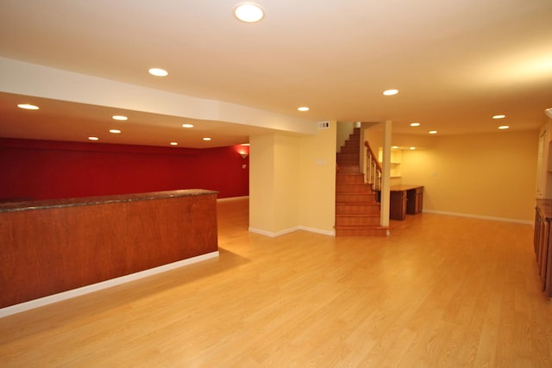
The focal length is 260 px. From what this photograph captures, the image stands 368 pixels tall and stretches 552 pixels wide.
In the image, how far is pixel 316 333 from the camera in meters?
2.21

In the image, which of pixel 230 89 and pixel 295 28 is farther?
pixel 230 89

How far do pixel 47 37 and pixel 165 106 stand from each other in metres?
1.35

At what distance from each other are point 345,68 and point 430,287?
272 centimetres

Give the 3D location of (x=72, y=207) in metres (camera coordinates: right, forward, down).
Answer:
(-2.23, 2.79, 0.25)

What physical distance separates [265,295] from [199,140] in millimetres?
4728

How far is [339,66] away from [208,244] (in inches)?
122

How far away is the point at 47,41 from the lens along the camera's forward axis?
6.15 ft

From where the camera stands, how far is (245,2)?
141 cm

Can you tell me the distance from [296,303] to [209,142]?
5563 mm

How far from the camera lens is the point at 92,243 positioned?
294 cm

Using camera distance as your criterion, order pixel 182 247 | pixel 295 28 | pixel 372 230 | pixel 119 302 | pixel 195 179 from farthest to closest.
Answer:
1. pixel 195 179
2. pixel 372 230
3. pixel 182 247
4. pixel 119 302
5. pixel 295 28

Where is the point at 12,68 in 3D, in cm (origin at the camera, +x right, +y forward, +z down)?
(-226, 219, -99)

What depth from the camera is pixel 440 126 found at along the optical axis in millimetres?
5762

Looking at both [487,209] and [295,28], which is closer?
[295,28]

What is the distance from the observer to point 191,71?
2.46 meters

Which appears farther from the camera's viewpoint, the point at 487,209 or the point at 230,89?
the point at 487,209

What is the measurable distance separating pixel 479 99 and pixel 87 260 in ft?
17.5

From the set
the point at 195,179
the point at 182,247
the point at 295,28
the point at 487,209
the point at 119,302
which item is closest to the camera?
the point at 295,28

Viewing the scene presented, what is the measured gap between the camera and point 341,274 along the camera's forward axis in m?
3.44

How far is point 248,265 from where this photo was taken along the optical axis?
147 inches

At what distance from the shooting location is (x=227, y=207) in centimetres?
880

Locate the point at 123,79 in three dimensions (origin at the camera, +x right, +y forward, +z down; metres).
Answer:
(-1.61, 2.69, -1.10)
